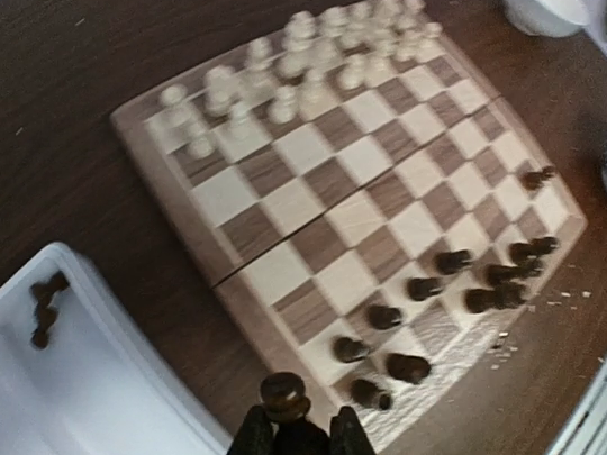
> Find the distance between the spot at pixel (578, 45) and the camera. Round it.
approximately 40 centimeters
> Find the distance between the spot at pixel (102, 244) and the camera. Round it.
approximately 23 centimeters
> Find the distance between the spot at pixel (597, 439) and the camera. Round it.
approximately 25 centimeters
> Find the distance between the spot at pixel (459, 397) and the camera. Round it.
approximately 24 centimeters
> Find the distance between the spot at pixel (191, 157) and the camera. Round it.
approximately 23 centimeters
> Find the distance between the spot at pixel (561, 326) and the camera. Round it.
approximately 28 centimeters
